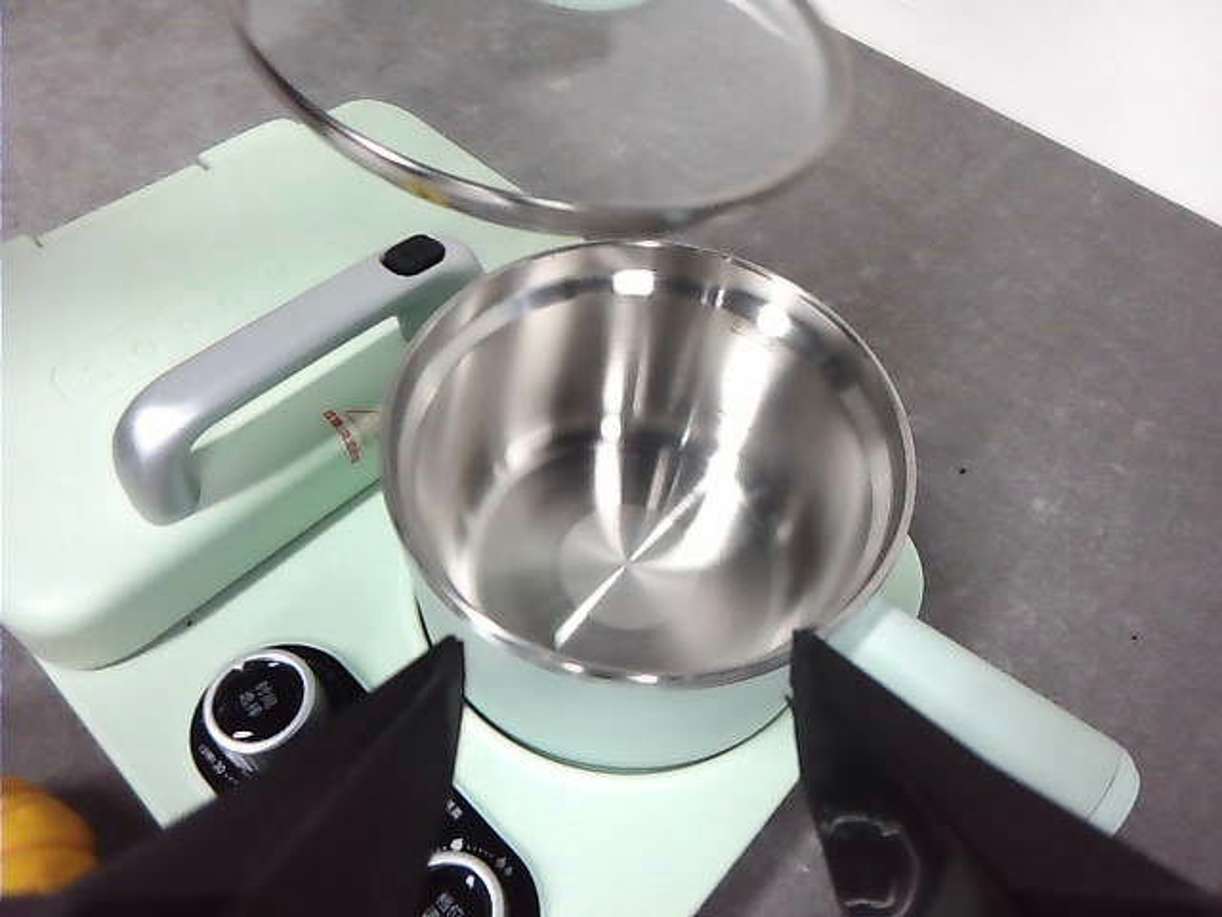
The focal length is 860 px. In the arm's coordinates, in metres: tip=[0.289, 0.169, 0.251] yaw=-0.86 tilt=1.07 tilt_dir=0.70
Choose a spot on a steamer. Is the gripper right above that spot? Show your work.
Steamer: at (650, 480)
Where the gripper would land: below the picture
Gap right in the picture ~ 0.013 m
Gap up in the picture ~ 0.146 m
Picture right, in the arm's axes = (cos(yaw), sin(yaw)) = (cos(-0.86), sin(-0.86)) = (0.652, -0.758)
Picture up, in the arm's axes = (-sin(yaw), cos(yaw)) = (0.758, 0.652)
Move = gap right * picture right + gap up * picture up = 0.013 * (0.652, -0.758) + 0.146 * (0.758, 0.652) = (0.119, 0.085) m
Target = tip + move = (0.289, 0.169) + (0.119, 0.085) = (0.408, 0.254) m
Distance to move = sqrt(0.119**2 + 0.085**2) = 0.146 m
Lined up (within 0.02 m)? 0.146 >= 0.02, so no
